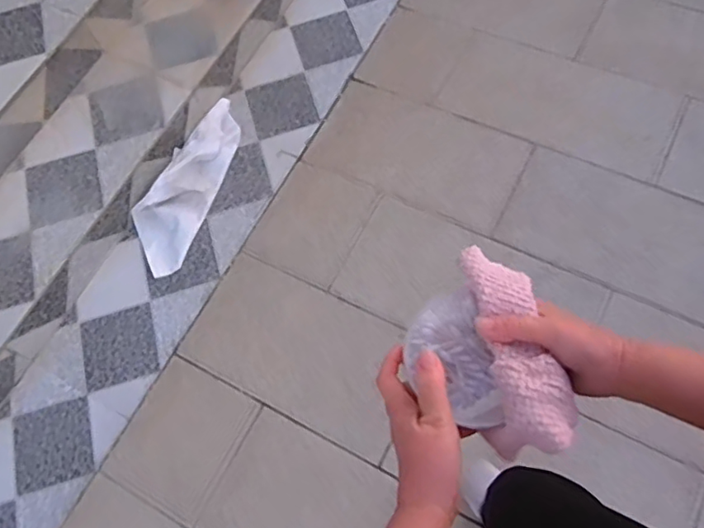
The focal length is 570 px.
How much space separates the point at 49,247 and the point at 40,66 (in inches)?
17.93

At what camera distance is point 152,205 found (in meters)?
1.454

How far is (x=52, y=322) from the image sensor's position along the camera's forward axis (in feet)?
4.403

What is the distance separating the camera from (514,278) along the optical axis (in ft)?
1.494

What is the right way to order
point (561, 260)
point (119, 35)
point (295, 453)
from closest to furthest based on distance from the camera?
point (295, 453), point (561, 260), point (119, 35)

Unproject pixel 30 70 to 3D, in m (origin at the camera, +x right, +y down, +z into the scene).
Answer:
(-0.782, -0.471, 1.370)

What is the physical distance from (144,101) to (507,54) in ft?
3.282

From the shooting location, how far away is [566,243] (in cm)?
135.7

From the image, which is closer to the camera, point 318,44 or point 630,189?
point 630,189

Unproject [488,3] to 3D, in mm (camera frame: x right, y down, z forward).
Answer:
(397, -759, 1672)

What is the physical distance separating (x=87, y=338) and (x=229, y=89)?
0.766 meters

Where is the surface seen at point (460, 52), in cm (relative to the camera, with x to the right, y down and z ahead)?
(30.8, -60.4, 163.5)

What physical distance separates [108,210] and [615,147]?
127.3 centimetres

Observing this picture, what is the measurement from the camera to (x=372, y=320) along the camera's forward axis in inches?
52.19

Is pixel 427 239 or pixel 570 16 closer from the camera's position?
pixel 427 239

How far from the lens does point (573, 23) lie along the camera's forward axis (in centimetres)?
160.3

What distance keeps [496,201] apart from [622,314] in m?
0.388

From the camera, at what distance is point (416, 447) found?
405mm

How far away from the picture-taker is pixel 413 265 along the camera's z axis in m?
1.396

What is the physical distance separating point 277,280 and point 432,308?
3.026 ft

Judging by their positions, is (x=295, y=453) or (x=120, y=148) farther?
(x=120, y=148)

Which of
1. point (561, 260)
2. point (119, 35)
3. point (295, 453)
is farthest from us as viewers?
point (119, 35)

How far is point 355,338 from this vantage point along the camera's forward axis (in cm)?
131.6
